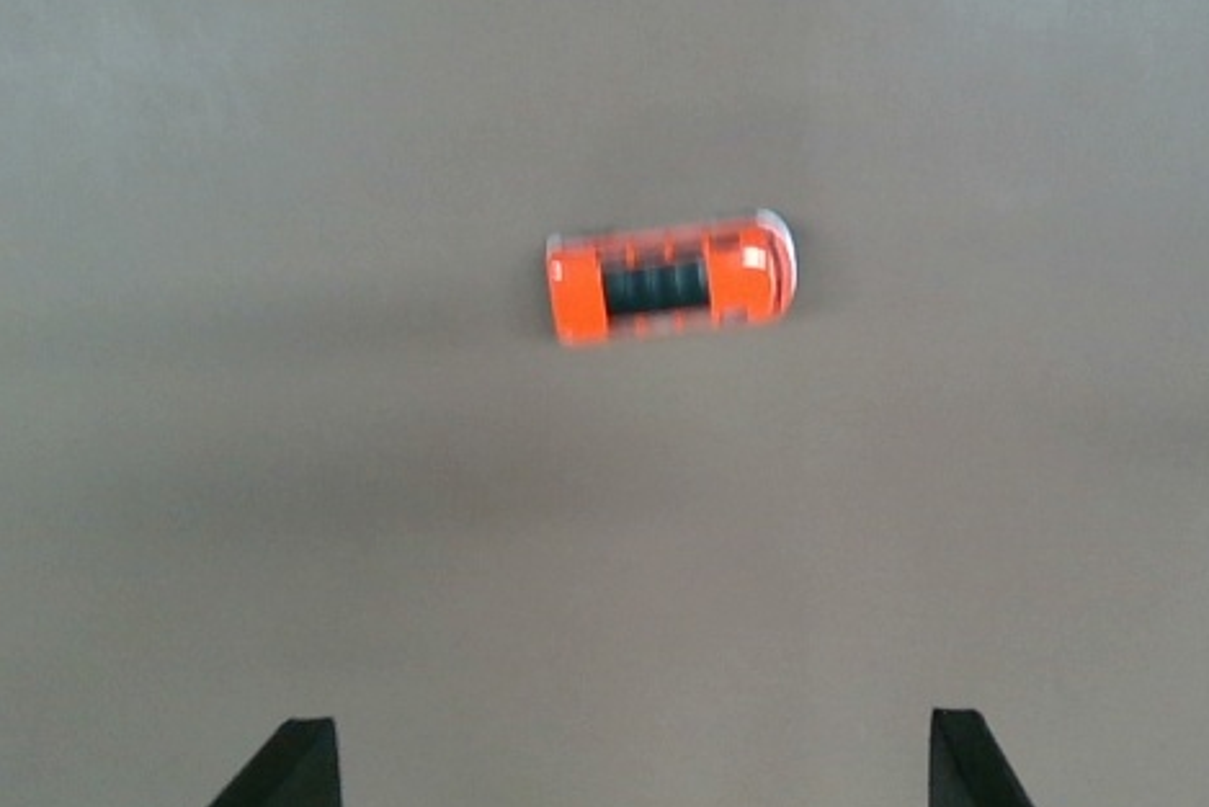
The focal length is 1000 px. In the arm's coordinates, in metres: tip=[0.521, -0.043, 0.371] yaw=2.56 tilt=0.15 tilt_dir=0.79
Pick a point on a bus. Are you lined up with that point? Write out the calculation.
Bus: pixel (668, 277)
Where the gripper would land: (703, 319)
Offset right in the image: about -0.016 m
Offset up in the image: about 0.022 m
Image right, in the arm's axes = (cos(yaw), sin(yaw)) = (cos(2.56), sin(2.56)) = (-0.836, 0.549)
Image up, in the arm's axes = (-sin(yaw), cos(yaw)) = (-0.549, -0.836)
Move = offset right * image right + offset up * image up = -0.016 * (-0.836, 0.549) + 0.022 * (-0.549, -0.836) = (0.001, -0.027) m
Target = tip + move = (0.521, -0.043) + (0.001, -0.027) = (0.522, -0.070) m
Distance to move = sqrt(0.001^2 + (-0.027)^2) = 0.027 m
Lined up (within 0.02 m)? 0.027 >= 0.02, so no
